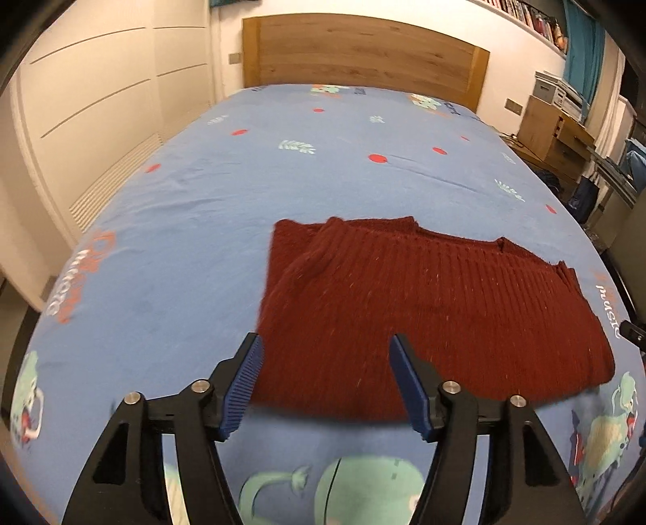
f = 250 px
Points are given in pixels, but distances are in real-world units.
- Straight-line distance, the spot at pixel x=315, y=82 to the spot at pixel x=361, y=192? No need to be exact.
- roughly 1382 millimetres
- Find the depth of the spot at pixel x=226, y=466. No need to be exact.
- roughly 154 millimetres
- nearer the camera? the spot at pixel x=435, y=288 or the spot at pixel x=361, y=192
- the spot at pixel x=435, y=288
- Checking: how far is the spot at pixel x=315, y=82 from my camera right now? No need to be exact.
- roughly 1261 millimetres
